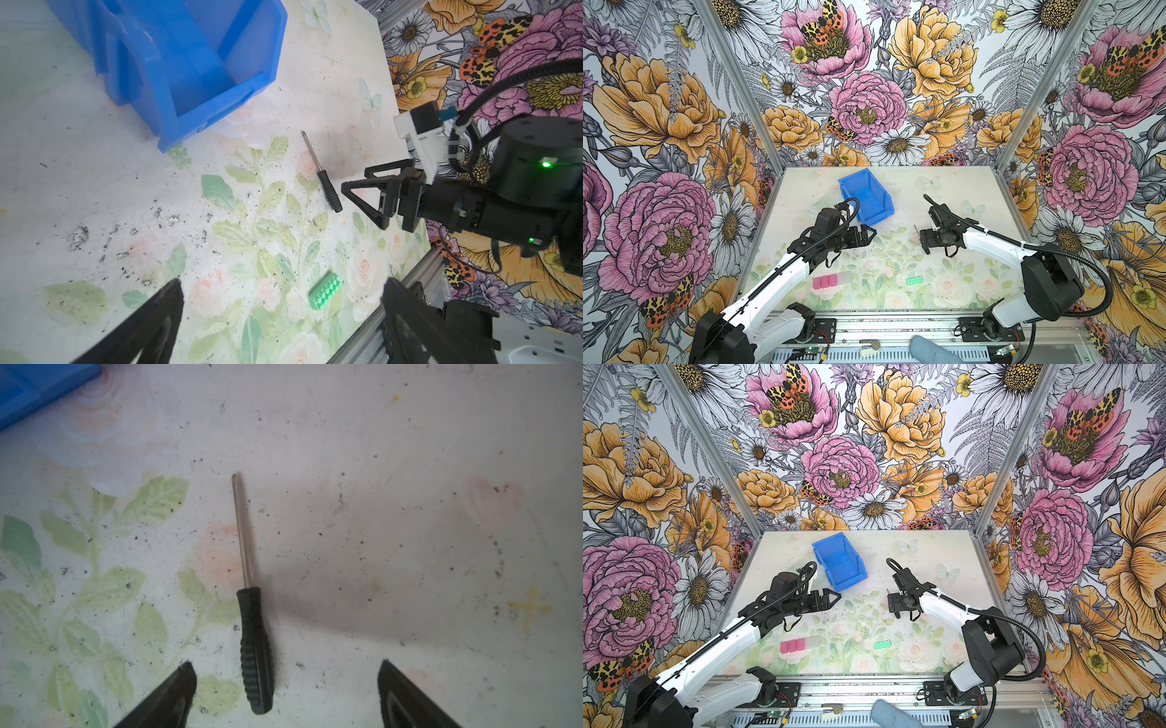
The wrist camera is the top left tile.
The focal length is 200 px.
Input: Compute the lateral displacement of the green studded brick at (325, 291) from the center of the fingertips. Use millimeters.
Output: Right by 63 millimeters.
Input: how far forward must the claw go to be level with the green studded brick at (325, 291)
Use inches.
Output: Around 5.4 inches.
